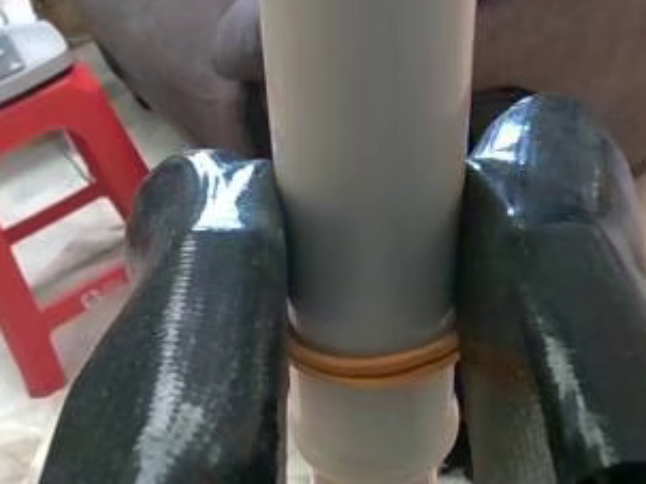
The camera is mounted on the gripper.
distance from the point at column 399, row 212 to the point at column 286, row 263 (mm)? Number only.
12
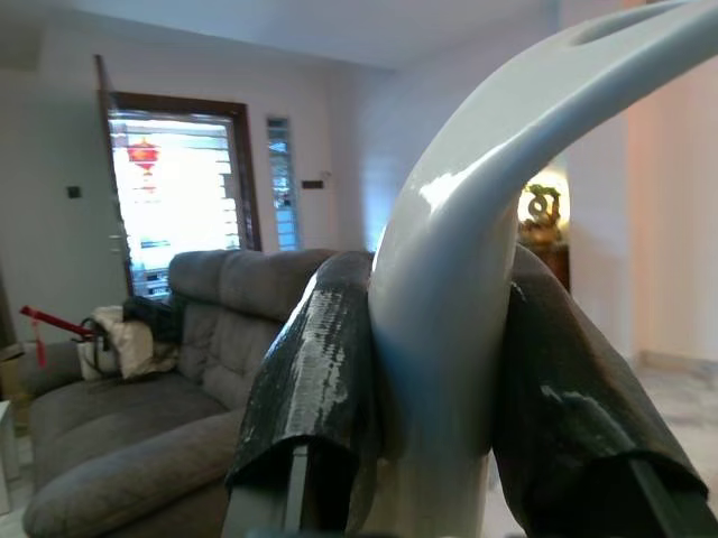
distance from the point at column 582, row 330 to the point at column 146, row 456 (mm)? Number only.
1045
